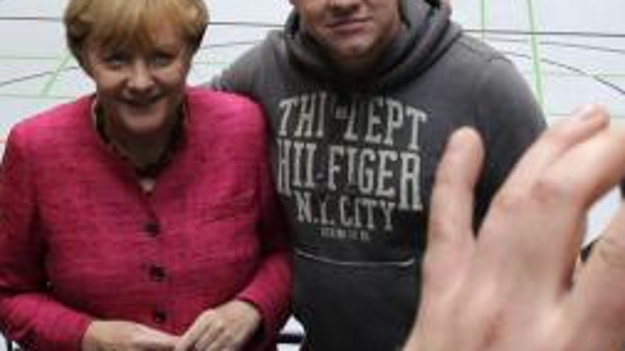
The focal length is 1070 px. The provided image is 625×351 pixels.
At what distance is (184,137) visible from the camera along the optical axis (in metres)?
2.99

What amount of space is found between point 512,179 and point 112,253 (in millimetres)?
2094

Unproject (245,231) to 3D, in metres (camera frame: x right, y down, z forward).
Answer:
(-0.18, 0.15, 3.00)

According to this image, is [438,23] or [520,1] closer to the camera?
[438,23]

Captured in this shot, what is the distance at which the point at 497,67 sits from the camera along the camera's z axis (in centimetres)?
307

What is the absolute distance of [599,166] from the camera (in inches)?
35.7

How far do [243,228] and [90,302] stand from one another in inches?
17.3

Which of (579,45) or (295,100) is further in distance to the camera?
(579,45)

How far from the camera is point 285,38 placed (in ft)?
10.7

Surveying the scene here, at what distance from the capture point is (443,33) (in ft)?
10.4

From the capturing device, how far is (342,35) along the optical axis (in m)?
3.07

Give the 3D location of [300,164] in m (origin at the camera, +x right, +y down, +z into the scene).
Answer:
(-0.03, -0.03, 3.04)

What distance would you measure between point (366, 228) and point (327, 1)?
66 centimetres

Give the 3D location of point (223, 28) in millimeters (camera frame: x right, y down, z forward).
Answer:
(-814, -1375, 10212)

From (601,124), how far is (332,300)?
213 cm

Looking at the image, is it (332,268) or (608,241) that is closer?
(608,241)

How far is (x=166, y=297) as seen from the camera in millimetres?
2931

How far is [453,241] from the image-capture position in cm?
101

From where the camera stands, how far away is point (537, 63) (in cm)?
925

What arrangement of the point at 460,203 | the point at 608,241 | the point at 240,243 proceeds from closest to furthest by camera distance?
1. the point at 608,241
2. the point at 460,203
3. the point at 240,243

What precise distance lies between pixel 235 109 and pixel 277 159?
0.18 metres

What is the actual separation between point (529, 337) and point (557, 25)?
950 centimetres

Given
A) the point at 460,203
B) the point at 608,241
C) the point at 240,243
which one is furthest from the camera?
the point at 240,243
